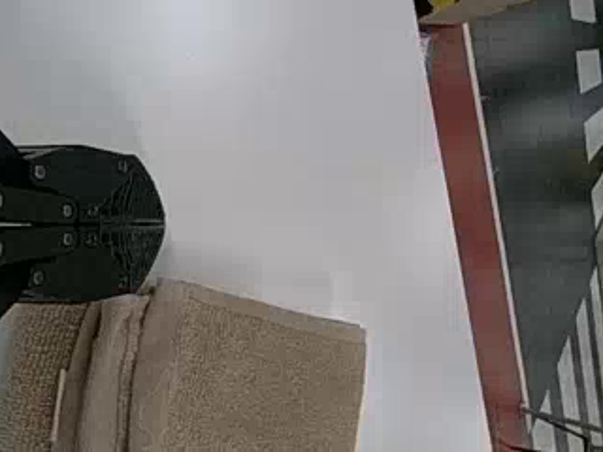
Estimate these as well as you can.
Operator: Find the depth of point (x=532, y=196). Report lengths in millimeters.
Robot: 3608 millimeters
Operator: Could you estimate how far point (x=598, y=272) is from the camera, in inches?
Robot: 219.9 inches
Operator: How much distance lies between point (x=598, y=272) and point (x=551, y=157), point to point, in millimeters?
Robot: 2460 millimeters
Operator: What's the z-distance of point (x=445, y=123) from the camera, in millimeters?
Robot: 2377 millimeters
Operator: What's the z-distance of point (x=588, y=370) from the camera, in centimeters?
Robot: 483.7 centimeters
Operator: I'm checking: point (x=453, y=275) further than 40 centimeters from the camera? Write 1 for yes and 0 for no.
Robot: 1
